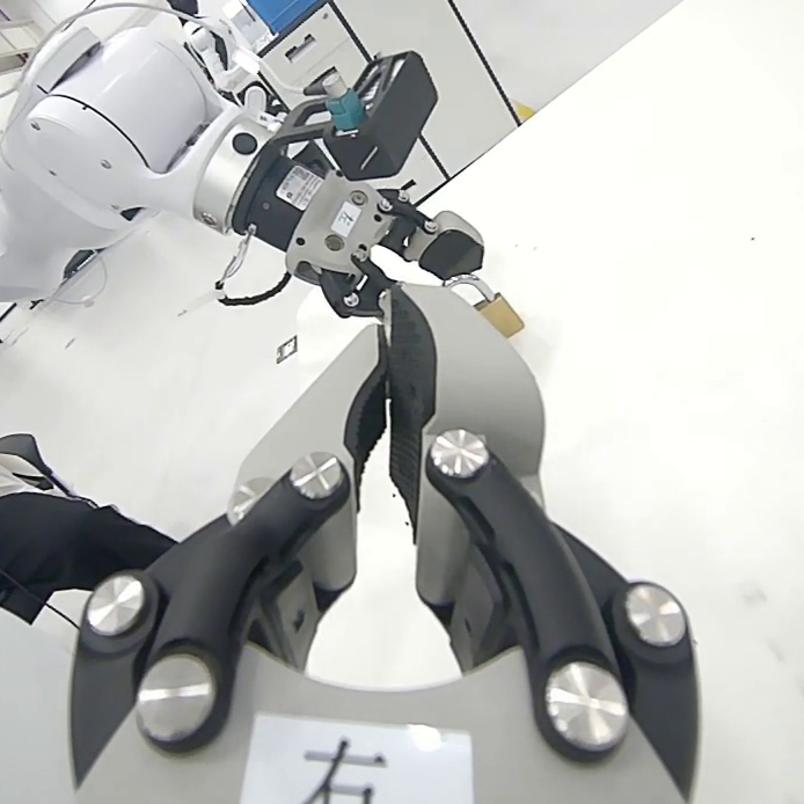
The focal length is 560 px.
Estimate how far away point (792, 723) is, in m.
0.17
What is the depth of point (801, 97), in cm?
35.5
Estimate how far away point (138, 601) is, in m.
0.07
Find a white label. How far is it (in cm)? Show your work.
Position in the image: (326, 790)
Opposite edges: (242, 785), (472, 802)
Size in pixels = √((472 - 242)² + (802 - 785)²) = 231 px
Real size ≈ 2.2 cm
Distance = focal length · real size / size in pixels = 560 · 2.2 / 231 = 5.3 cm
